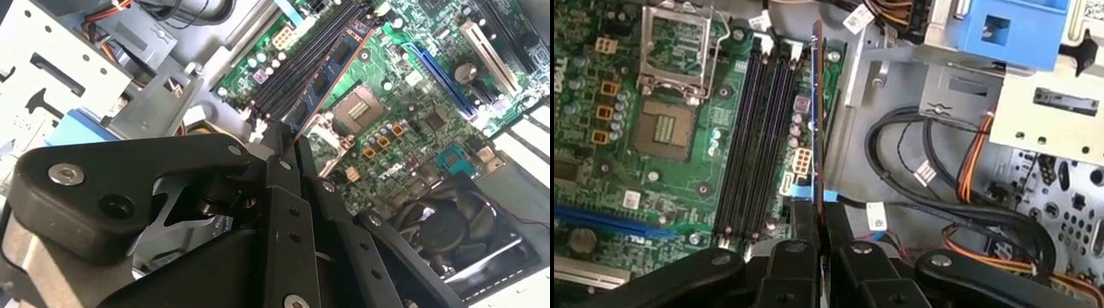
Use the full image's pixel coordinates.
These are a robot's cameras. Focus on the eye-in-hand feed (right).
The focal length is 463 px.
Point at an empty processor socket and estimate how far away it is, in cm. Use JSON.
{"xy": [677, 114], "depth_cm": 33.9}
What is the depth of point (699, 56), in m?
0.325
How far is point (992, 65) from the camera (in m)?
0.206
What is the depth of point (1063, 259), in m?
0.285
